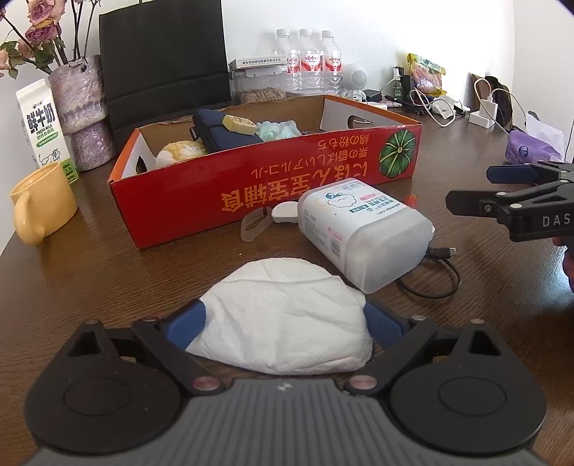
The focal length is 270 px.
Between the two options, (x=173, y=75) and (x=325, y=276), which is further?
(x=173, y=75)

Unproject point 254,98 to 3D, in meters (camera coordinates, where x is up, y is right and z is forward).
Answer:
(0.297, -0.066, 0.508)

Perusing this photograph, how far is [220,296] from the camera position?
0.498 ft

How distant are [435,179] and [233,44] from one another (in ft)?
1.799

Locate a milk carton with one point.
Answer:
[43,132]

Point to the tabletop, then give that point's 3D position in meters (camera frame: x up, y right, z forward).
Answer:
[108, 280], at (-0.035, -0.152, 0.192)

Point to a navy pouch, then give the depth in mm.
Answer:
(222, 128), 253 mm

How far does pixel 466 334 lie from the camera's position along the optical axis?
7.6 centimetres

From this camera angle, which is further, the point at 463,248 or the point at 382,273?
the point at 463,248

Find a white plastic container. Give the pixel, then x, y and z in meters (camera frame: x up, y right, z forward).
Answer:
(362,233), at (0.004, 0.045, 0.153)

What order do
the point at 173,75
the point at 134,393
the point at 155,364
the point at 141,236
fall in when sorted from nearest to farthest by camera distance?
the point at 134,393 → the point at 155,364 → the point at 141,236 → the point at 173,75

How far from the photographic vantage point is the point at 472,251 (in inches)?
7.71

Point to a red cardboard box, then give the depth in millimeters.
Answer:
[251,193], 233 millimeters

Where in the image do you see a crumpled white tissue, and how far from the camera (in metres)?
(287, 316), 0.140 metres

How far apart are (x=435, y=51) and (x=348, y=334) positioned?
1093 millimetres

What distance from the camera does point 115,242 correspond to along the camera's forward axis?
0.769ft

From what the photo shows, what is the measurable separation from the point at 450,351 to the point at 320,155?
0.200m

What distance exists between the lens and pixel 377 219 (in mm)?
160

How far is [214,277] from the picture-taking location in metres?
0.192

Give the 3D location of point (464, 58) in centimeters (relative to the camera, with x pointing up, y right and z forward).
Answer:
(78.6, 77.6, 76.1)

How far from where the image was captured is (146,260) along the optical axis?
211 mm

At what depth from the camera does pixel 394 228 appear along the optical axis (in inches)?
6.10

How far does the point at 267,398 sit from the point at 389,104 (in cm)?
84.8
